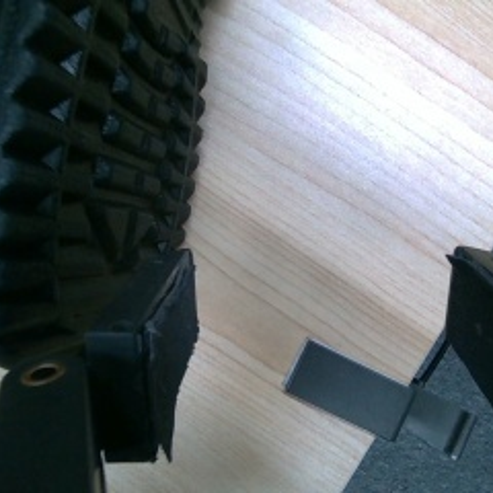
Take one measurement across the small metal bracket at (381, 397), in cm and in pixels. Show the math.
Physical span ~ 2.0 cm
Endpoints: (369, 431), (388, 379)
Span in the image = sqrt((388 - 369)**2 + (431 - 379)**2) = 55 px
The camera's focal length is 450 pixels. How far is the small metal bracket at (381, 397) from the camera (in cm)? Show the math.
Distance = focal length * physical span / span in the image = 450 * 2.0 / 55 = 16.4 cm
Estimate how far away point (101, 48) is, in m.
0.093
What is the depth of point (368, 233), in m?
0.168
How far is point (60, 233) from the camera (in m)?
0.090
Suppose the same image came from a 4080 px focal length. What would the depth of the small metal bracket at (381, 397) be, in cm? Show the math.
Distance = focal length * physical span / span in the image = 4080 * 2.0 / 55 = 148.4 cm
